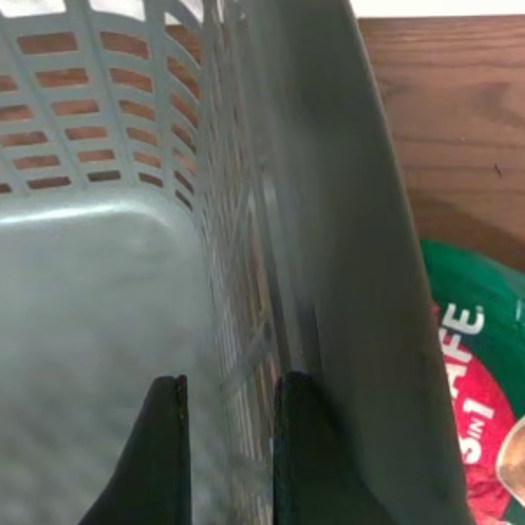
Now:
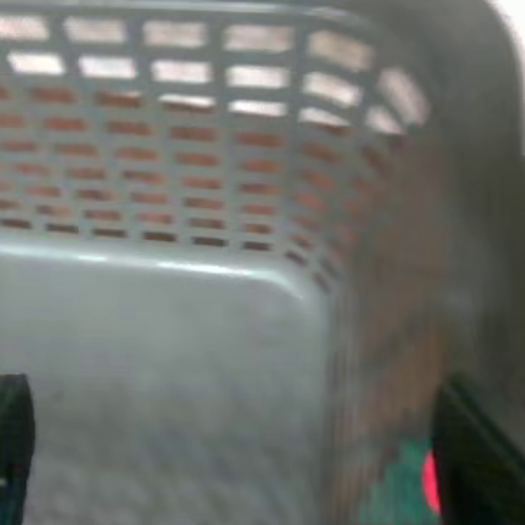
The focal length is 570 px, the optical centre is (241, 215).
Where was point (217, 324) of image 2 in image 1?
[78, 272]
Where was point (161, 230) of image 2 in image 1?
out of view
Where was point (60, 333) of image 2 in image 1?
out of view
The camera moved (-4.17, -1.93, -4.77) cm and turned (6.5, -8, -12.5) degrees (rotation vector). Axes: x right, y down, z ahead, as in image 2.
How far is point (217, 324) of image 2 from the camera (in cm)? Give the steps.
Same point in image 1: (78, 272)
Lens distortion: small
Without the rotation = (78, 272) rotated by (-6.5, 8, 12.5) degrees = (144, 307)
Shift in x = 144 - 217 = -73 px
Pixels from centre = 144 - 241 = -97 px
Depth = (focal length * move right - pixels from centre * move ahead) / shift = (570 * (-4.17) - (-97) * (-4.77)) / (-73) = (-2376.9 - 462.69) / (-73) = -2839.59 / (-73) = 38.9 cm
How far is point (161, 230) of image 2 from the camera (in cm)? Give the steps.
Same point in image 1: out of view, so can't triangulate
Depth ≈ 38.9 cm
